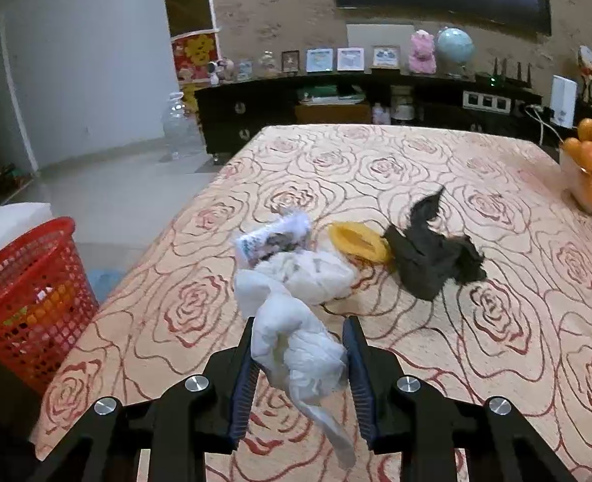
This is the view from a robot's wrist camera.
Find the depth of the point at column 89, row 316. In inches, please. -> 11.6in.
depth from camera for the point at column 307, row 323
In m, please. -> 0.108m.
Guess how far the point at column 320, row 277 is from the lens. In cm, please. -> 21.7cm.
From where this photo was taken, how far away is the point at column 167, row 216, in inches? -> 49.6in.
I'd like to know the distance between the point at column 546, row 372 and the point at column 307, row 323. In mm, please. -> 197mm.
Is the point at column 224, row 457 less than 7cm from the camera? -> No.
